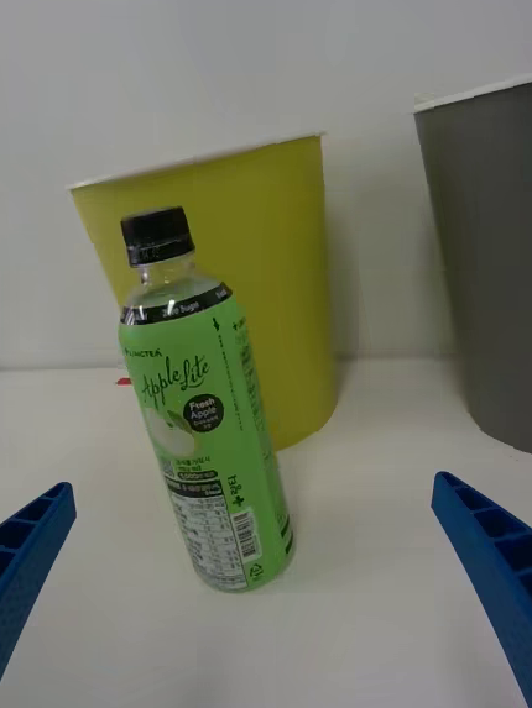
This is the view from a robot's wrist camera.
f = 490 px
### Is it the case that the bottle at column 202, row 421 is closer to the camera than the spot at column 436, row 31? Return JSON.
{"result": true}

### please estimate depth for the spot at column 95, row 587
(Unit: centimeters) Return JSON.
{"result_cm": 29.4}

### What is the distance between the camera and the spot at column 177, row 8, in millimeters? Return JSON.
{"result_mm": 428}

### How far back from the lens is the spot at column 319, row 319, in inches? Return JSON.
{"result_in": 15.2}

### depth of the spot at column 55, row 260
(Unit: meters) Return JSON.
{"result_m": 0.612}

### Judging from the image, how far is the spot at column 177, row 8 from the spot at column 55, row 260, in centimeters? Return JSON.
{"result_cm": 32.7}

